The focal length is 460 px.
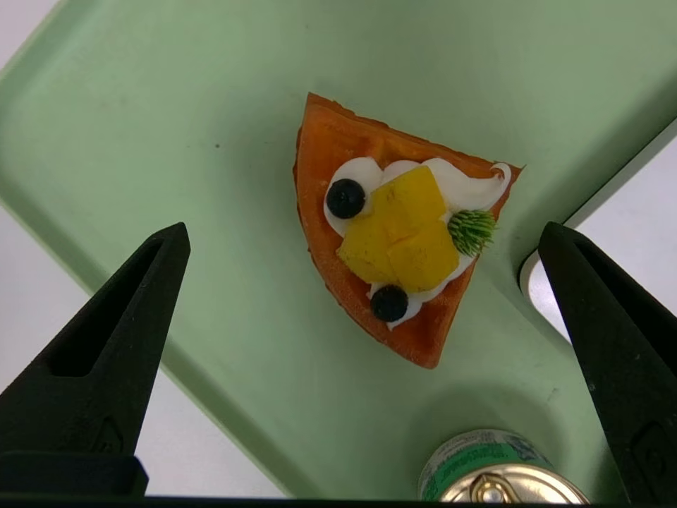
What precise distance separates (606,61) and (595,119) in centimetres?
2.4

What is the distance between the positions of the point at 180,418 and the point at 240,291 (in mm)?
69

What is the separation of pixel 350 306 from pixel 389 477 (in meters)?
0.09

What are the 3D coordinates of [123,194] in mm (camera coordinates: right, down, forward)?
(-99, -27, 207)

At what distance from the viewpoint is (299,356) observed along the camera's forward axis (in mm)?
207

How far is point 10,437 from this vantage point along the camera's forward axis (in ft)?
0.20

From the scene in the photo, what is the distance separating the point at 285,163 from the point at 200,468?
0.15 metres

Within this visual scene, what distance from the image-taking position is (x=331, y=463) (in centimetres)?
20.9

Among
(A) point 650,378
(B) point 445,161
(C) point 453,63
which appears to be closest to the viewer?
(A) point 650,378

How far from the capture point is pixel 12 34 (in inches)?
8.18

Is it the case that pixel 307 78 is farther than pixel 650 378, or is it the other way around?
pixel 307 78

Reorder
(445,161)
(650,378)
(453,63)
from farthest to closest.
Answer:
(453,63) → (445,161) → (650,378)

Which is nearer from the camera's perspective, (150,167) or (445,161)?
(445,161)

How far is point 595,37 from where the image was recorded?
193 mm

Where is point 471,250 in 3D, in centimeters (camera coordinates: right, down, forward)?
(4.4, -0.1, 15.5)

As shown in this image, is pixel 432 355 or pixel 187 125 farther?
pixel 187 125

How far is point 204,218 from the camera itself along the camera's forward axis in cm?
20.6

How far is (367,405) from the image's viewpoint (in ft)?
0.68

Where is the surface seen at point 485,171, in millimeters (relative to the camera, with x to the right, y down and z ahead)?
(50, -28, 159)

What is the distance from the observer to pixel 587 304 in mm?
95

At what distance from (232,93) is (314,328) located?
11.1 cm

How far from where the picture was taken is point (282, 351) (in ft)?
0.68

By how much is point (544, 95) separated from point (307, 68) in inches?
3.99
